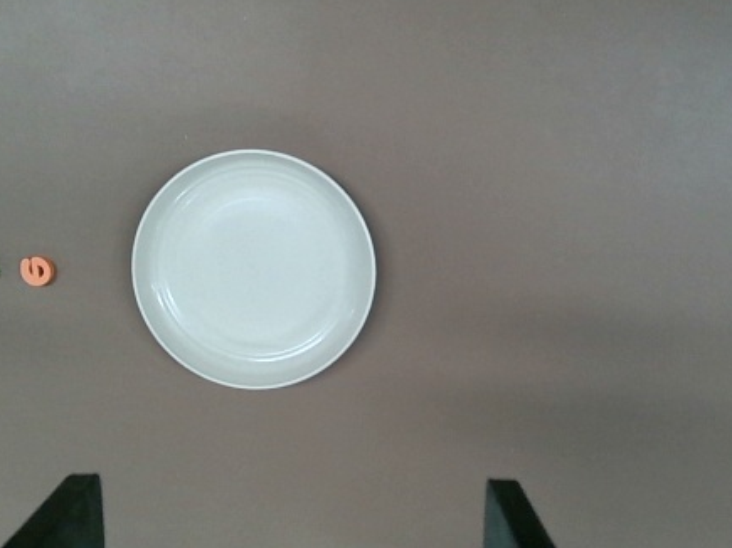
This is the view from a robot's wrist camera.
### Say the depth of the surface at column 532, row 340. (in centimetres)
56.9

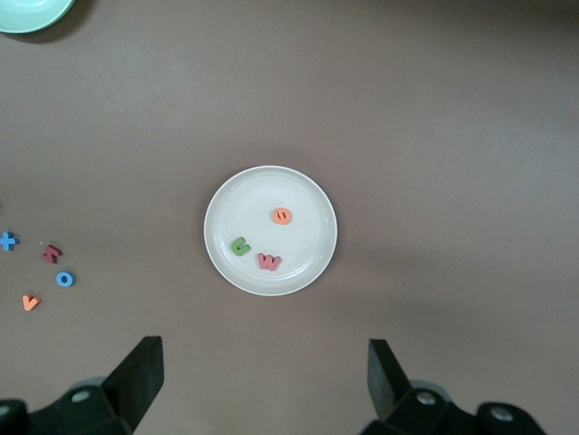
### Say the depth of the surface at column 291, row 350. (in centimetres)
58.5

